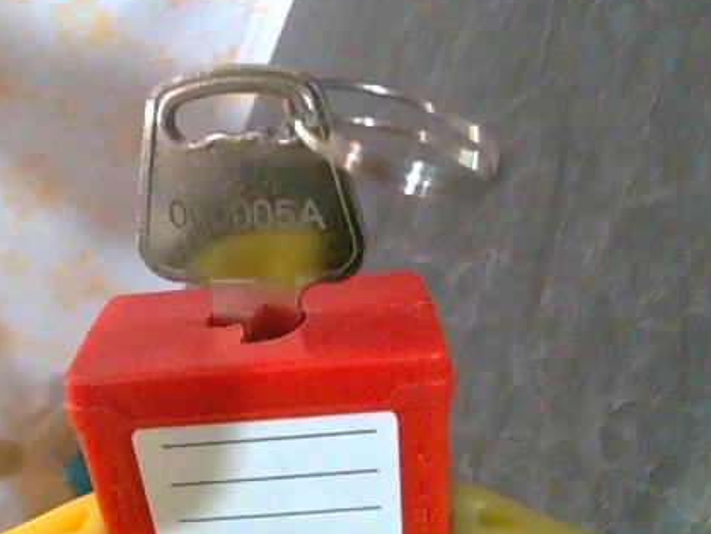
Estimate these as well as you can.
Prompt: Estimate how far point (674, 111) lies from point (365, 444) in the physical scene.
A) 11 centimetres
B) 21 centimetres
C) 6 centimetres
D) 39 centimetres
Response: B

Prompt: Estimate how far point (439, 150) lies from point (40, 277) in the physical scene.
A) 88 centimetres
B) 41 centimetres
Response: B

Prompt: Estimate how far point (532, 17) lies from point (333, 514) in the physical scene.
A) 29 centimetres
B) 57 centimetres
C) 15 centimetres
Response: A

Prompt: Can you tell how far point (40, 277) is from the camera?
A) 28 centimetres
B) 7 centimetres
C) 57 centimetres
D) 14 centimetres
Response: C

